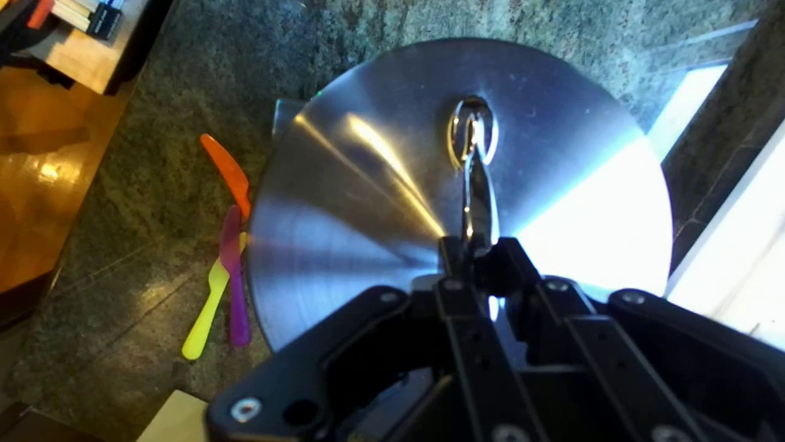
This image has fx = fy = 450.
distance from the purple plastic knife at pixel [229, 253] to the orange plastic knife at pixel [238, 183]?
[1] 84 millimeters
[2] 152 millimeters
[1]
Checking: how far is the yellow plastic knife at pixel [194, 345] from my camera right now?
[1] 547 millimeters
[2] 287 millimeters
[1]
